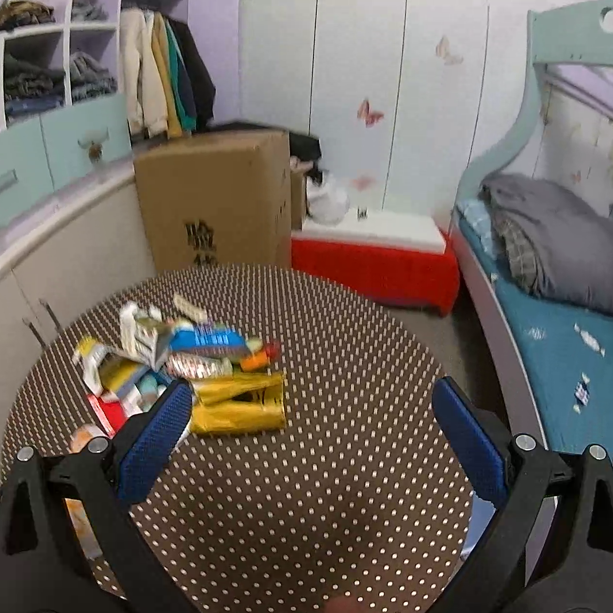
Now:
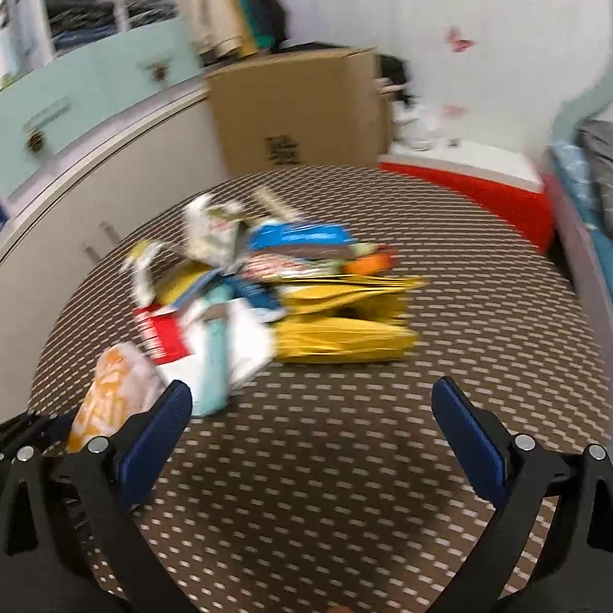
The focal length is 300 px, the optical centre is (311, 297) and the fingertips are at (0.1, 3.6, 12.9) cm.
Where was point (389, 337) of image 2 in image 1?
[268, 415]
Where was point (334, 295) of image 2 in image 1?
[229, 388]
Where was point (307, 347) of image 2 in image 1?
[212, 424]
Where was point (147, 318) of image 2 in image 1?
[97, 404]
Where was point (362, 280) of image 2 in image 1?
[247, 377]
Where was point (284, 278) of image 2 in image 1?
[195, 376]
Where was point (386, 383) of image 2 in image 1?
[275, 446]
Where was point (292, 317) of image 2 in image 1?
[201, 403]
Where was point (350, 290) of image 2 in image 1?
[240, 384]
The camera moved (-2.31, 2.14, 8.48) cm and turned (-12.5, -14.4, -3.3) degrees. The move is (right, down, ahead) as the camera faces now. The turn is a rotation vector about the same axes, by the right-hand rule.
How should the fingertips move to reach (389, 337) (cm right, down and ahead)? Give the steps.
Same point in image 1: (268, 415)
Lens distortion: too large to triangulate
Depth by eye ~ 16.2 cm
Right of the camera = (x - centre x) * depth / focal length = (389 - 311) * 16.2 / 300 = 4.2 cm
Down from the camera = (y - centre y) * depth / focal length = (337 - 297) * 16.2 / 300 = 2.2 cm
From the fingertips = (right, down, depth) - fingertips = (4.2, 2.2, 16.2) - (0.1, 3.6, 12.9) = (4.1, -1.4, 3.3) cm
Between the fingers? no
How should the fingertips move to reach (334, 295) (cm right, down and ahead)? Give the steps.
Same point in image 1: (229, 388)
Lens distortion: too large to triangulate
Depth by eye ~ 16.8 cm
Right of the camera = (x - centre x) * depth / focal length = (334 - 311) * 16.8 / 300 = 1.3 cm
Down from the camera = (y - centre y) * depth / focal length = (295 - 297) * 16.8 / 300 = -0.1 cm
From the fingertips = (right, down, depth) - fingertips = (1.3, -0.1, 16.8) - (0.1, 3.6, 12.9) = (1.2, -3.7, 3.9) cm
Between the fingers? no
